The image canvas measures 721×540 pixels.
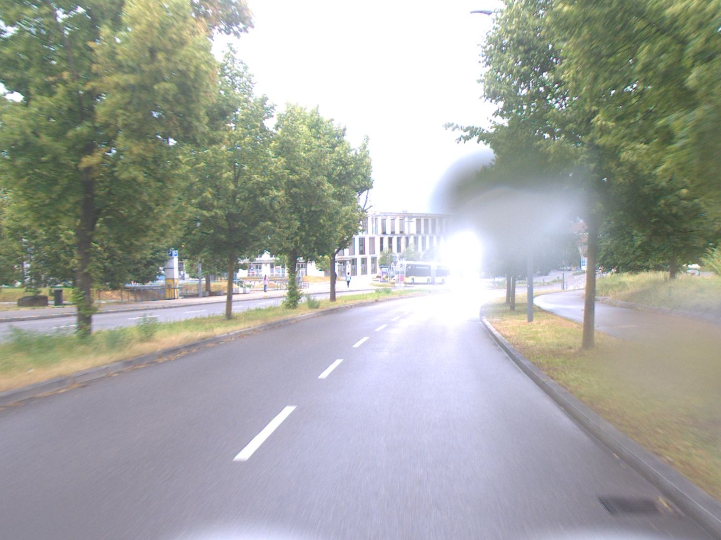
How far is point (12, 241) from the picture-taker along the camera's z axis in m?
48.8

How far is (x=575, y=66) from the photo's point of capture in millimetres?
9318

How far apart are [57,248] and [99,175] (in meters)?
31.7

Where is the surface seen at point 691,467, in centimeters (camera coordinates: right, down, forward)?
(248, 142, 623)

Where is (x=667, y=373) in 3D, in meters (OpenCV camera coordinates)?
(4.43, 1.42, 12.04)

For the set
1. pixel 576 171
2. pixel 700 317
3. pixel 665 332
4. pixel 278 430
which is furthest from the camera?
pixel 700 317

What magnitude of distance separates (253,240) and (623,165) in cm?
1703

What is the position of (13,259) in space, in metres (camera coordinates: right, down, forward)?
(-17.97, -0.49, 45.52)

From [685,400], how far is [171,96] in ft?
28.6

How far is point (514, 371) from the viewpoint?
1406 cm

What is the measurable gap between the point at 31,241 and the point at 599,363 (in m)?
38.0

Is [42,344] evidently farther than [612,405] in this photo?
Yes

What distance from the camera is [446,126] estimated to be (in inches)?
635

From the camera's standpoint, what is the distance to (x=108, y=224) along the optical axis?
16702mm

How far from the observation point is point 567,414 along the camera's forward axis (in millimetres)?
9511

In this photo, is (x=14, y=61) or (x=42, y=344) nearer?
(x=42, y=344)

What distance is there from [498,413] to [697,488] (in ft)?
12.8

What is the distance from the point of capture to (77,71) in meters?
15.4

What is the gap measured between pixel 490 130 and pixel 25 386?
999 centimetres

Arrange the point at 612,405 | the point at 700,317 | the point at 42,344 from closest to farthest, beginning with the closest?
the point at 612,405 → the point at 42,344 → the point at 700,317

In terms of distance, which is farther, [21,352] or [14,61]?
[14,61]

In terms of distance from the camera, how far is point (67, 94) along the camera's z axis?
1529 cm

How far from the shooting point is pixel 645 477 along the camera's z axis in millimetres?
6444
